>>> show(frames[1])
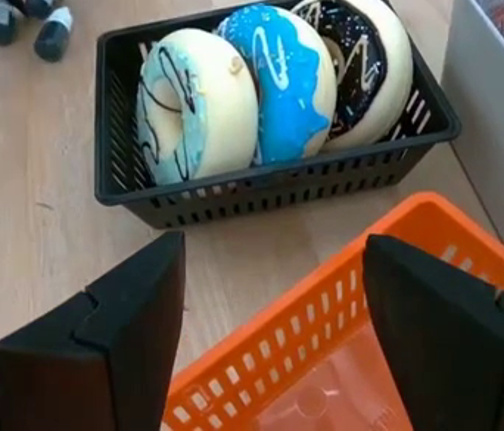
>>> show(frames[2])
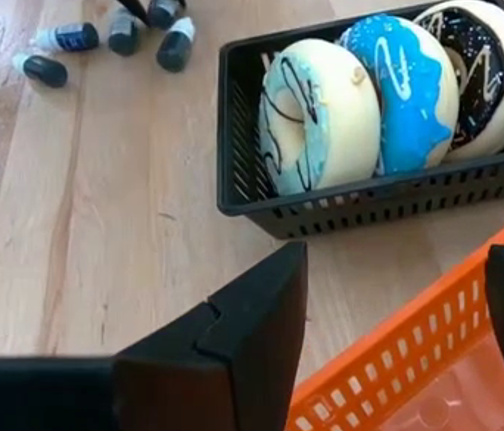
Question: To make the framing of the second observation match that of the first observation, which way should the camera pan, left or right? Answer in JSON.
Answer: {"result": "right"}

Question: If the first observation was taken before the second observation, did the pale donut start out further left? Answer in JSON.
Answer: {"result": "yes"}

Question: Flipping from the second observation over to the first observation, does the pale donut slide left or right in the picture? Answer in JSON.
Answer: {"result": "left"}

